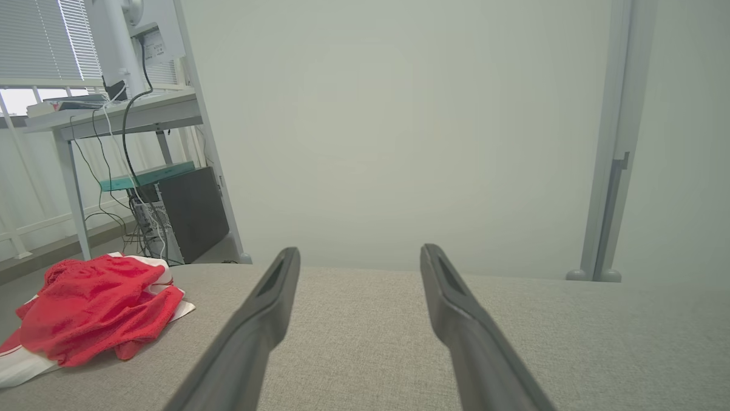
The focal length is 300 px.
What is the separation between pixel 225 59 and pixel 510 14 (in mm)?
664

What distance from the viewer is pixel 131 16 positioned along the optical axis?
0.990 metres

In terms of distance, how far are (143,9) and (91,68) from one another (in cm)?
185.2

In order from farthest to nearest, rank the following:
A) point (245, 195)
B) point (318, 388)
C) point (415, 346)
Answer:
point (245, 195), point (415, 346), point (318, 388)

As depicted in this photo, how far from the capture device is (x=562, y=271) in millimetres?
679

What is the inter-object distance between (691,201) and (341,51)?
768 mm

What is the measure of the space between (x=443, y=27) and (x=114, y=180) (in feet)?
4.436

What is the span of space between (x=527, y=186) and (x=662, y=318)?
0.373 meters

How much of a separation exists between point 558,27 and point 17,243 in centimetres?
262.4

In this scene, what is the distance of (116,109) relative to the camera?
97.4 centimetres

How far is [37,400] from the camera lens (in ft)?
0.915

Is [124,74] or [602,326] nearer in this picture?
[602,326]

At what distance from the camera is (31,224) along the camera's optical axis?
5.501 ft

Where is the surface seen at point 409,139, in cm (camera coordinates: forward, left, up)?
(70.4, -10.2, 14.8)

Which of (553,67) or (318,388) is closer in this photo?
(318,388)

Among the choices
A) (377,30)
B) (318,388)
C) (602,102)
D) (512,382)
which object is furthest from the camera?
(377,30)

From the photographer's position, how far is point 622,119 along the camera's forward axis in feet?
1.874

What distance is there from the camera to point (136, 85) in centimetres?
102.8

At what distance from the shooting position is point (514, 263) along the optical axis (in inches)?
27.82

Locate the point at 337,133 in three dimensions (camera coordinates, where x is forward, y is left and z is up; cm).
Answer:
(75.4, 7.0, 17.5)

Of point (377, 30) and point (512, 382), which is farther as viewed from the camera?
point (377, 30)

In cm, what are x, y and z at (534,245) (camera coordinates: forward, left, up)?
(68.2, -38.3, -9.2)

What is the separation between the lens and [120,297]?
34.7cm
